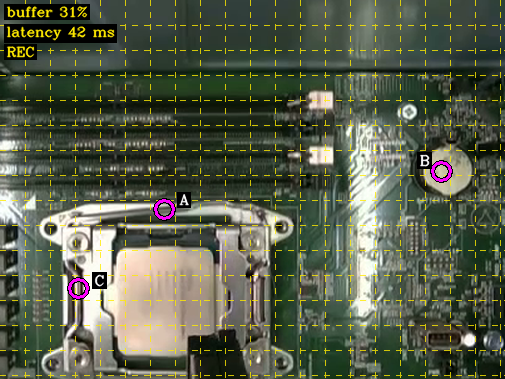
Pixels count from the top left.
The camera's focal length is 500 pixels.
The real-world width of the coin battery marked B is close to 2.3 cm.
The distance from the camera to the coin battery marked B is 19.7 cm.
